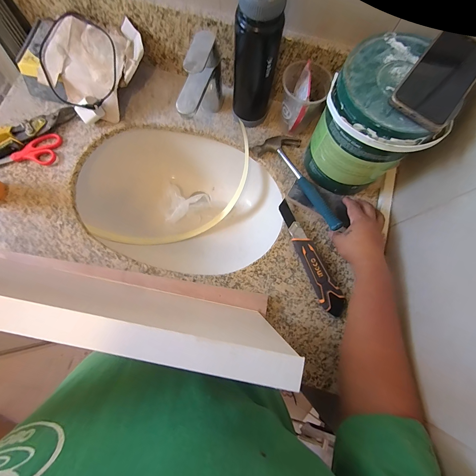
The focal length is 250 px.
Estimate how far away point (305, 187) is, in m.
0.52
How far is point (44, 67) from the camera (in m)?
0.50
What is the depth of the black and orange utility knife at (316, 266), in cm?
50.5
